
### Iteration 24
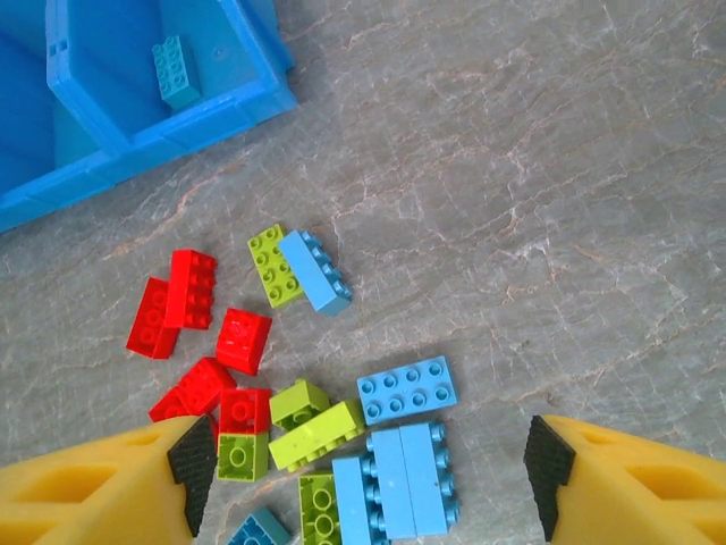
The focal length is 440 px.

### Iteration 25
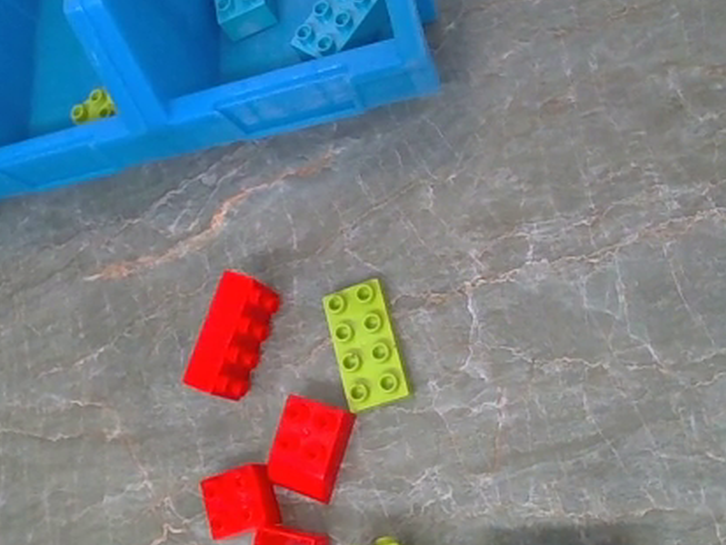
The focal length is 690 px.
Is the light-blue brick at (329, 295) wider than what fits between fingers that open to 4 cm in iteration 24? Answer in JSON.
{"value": false}

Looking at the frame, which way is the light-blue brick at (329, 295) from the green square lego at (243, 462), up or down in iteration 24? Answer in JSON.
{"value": "up"}

